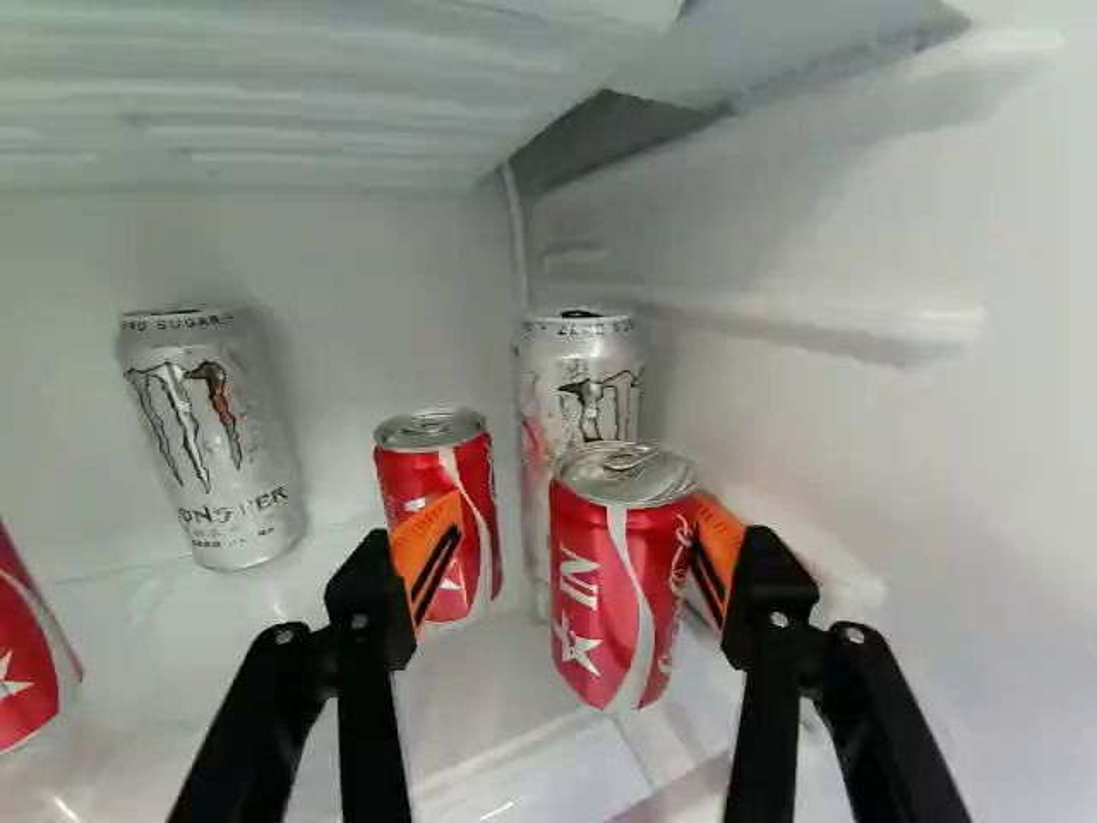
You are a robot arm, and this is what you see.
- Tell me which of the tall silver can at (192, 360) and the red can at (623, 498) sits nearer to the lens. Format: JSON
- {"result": "red can"}
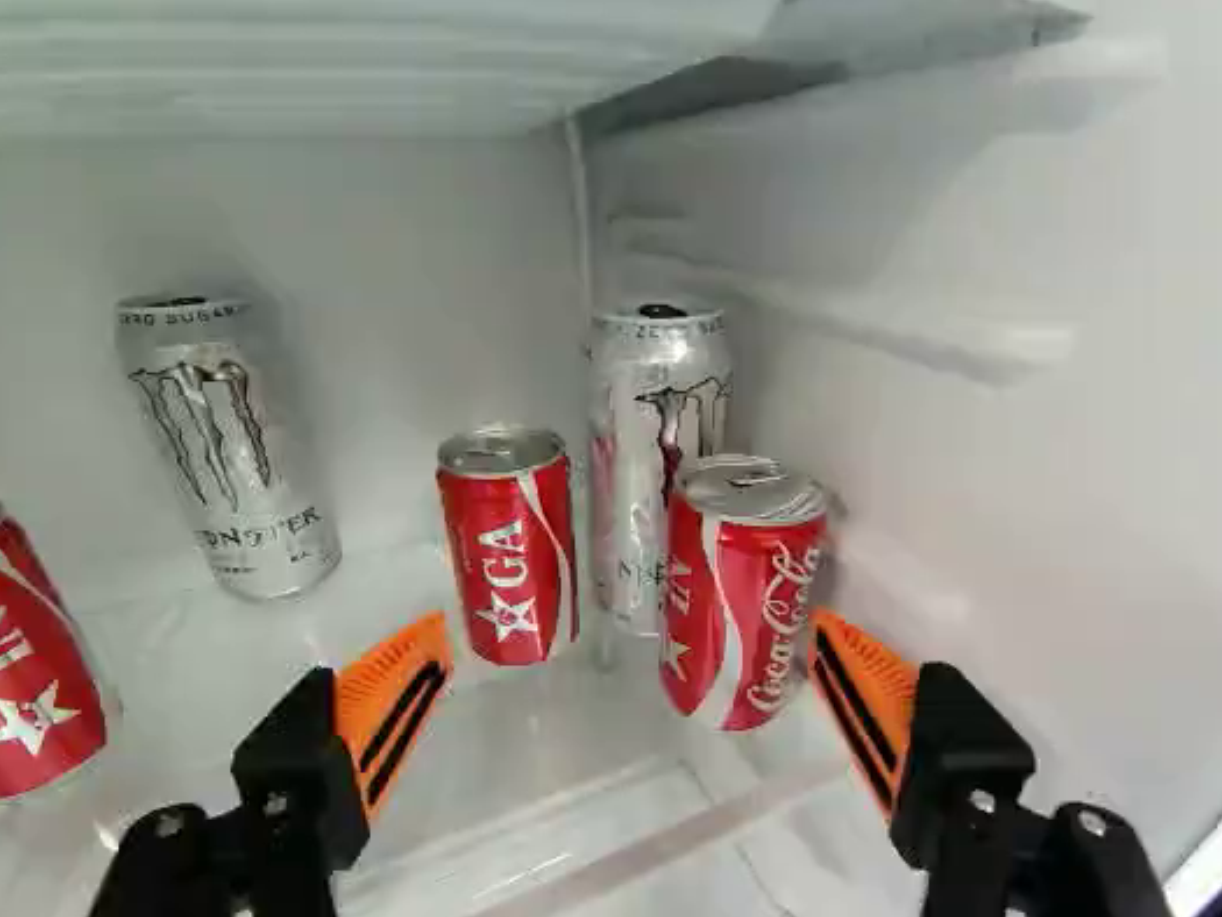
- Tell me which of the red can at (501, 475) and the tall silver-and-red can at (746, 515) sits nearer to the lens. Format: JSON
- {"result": "tall silver-and-red can"}
